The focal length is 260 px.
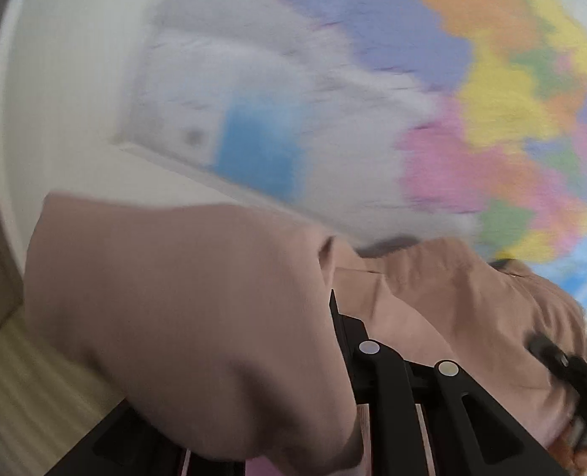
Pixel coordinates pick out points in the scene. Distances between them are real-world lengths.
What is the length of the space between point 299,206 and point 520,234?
249mm

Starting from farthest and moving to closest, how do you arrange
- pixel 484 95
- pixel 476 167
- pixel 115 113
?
pixel 115 113
pixel 476 167
pixel 484 95

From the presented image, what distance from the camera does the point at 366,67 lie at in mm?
163

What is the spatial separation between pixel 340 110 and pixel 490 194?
162mm

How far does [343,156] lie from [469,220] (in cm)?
14.1

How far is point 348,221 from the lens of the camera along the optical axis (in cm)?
24.9

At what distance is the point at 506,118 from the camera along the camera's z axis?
0.147 m

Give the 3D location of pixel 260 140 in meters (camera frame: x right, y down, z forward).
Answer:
(-0.030, -0.088, 0.220)

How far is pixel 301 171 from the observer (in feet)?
0.755

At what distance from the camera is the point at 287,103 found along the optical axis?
195 mm

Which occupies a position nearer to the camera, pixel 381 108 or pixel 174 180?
pixel 381 108

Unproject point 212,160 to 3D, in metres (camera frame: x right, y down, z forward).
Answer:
(-0.082, -0.077, 0.243)

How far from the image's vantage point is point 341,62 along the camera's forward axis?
165mm

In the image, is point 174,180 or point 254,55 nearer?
point 254,55

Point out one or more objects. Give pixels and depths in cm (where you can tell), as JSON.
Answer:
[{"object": "beige-pink ribbed knit garment", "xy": [180, 320]}, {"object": "colourful wall map", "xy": [496, 130], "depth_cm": 15.8}]

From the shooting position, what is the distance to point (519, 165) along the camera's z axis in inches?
6.54

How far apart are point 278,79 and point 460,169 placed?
0.574 feet

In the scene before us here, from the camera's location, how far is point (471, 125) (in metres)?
0.164
